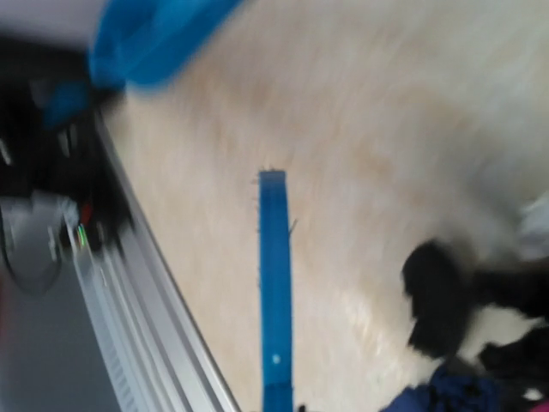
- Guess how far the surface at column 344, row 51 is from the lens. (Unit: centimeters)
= 30.0
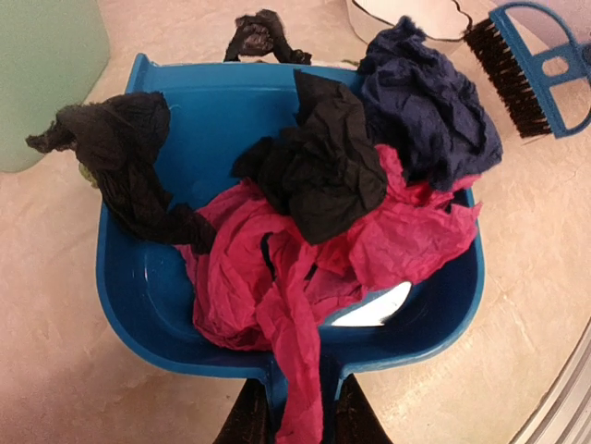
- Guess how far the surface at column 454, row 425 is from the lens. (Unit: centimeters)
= 16.4
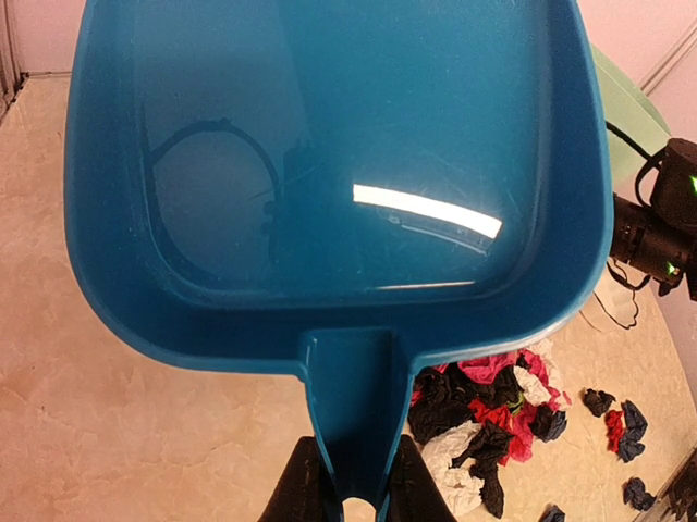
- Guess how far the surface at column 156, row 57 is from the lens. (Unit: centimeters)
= 7.7
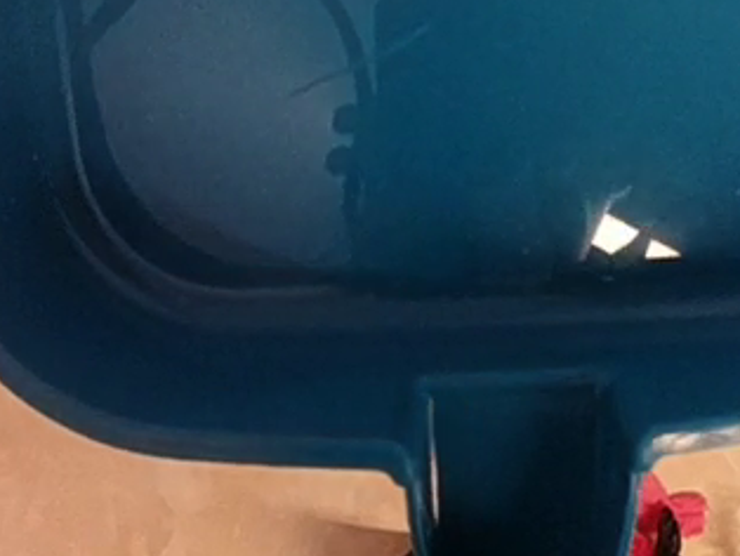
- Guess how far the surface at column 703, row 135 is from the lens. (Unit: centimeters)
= 8.3
